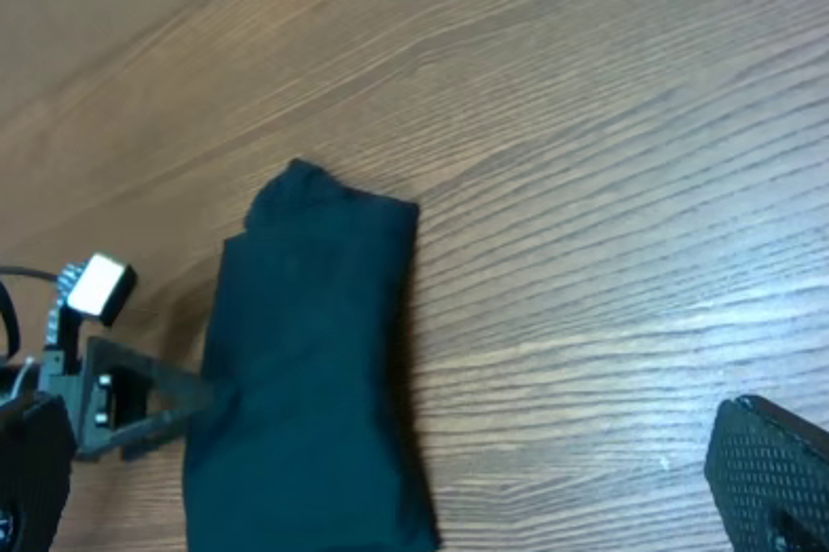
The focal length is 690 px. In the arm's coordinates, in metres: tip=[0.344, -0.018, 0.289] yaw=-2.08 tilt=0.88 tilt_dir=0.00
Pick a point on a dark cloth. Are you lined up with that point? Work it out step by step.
Dark cloth: at (303, 479)
Going straight down, the gripper lands at: (698, 405)
Gap right in the picture ≈ -0.224 m
Gap up in the picture ≈ -0.044 m
Picture right, in the arm's axes = (cos(yaw), sin(yaw)) = (cos(-2.08), sin(-2.08)) = (-0.487, -0.873)
Picture up, in the arm's axes = (-sin(yaw), cos(yaw)) = (0.873, -0.487)
Move = gap right × picture right + gap up × picture up = -0.224 × (-0.487, -0.873) + (-0.044) × (0.873, -0.487) = (0.071, 0.217) m
New position = tip + move = (0.344, -0.018) + (0.071, 0.217) = (0.415, 0.199) m
Distance to move = √(0.071² + 0.217²) = 0.228 m
Lined up (within 0.02 m)? 0.228 ≥ 0.02, so no
